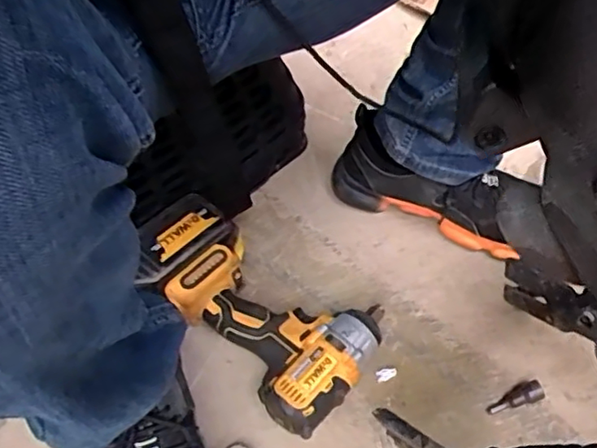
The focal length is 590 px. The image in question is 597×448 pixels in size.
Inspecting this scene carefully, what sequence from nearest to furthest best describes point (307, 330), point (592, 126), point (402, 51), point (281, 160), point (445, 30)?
point (592, 126)
point (445, 30)
point (307, 330)
point (281, 160)
point (402, 51)

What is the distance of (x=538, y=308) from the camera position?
516mm

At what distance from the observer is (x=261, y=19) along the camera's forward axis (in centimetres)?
47.3

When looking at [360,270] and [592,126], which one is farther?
[360,270]

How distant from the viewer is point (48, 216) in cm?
18.1

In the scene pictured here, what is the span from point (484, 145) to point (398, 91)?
356 mm

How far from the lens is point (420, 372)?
1.879 ft

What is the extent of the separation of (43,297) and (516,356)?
49.7 cm

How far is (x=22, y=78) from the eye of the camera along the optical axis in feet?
0.543

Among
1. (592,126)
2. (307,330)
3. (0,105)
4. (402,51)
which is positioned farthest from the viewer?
(402,51)

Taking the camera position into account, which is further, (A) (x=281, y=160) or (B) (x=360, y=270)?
(A) (x=281, y=160)

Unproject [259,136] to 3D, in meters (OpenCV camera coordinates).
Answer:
(-0.044, -0.102, 0.694)

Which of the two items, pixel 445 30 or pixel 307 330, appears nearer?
pixel 445 30

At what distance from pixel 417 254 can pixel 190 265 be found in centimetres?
25.2

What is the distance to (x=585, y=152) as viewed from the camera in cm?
13.0

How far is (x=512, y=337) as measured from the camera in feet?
1.936

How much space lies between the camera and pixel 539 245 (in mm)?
171

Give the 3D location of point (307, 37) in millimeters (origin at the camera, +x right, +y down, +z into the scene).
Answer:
(9, -154, 491)

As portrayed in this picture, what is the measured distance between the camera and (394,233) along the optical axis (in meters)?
0.687

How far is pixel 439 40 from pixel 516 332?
0.307 m

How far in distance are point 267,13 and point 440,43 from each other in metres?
0.151

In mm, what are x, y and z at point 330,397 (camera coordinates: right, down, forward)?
(29, 155, 526)

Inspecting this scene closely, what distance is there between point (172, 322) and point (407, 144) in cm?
28.6
